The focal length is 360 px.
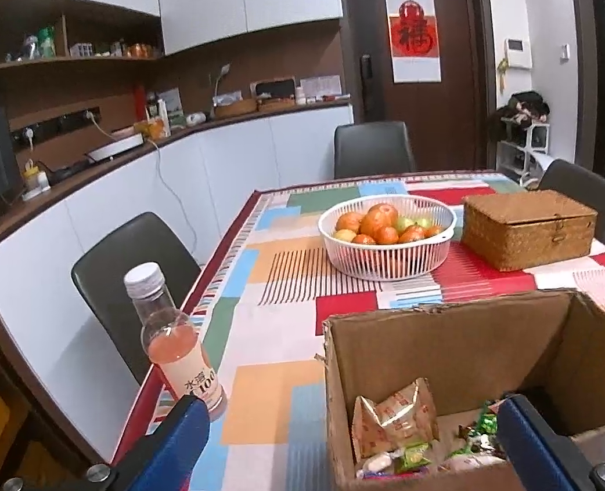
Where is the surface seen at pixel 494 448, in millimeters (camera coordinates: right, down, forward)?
(172, 182, 251)

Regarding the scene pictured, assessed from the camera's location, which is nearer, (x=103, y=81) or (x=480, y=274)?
(x=480, y=274)

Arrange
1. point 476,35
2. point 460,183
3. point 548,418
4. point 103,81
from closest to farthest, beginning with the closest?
point 548,418 < point 460,183 < point 103,81 < point 476,35

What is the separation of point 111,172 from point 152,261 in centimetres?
51.2

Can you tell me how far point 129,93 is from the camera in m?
1.93

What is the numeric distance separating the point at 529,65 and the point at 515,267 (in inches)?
83.32

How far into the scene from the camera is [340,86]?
6.638ft

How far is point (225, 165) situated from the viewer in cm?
203.6

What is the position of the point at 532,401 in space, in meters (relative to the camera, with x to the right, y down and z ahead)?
(0.240, 0.159, 0.291)

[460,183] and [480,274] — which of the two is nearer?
[480,274]

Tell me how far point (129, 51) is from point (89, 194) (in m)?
1.25

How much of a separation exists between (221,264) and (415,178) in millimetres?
705

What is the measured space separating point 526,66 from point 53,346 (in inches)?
109.94

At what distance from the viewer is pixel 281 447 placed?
0.33 meters

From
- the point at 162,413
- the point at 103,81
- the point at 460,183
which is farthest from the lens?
the point at 103,81

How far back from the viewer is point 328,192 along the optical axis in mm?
1102

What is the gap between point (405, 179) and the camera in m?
1.12

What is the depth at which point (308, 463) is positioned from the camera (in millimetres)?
305

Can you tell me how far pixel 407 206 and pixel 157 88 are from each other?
207.8cm

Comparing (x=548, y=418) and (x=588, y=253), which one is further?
(x=588, y=253)

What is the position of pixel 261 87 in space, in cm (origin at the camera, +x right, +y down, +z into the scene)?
(-27.4, -98.1, 205.0)

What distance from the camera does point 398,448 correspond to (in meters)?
0.28

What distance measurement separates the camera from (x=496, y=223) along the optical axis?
21.29 inches
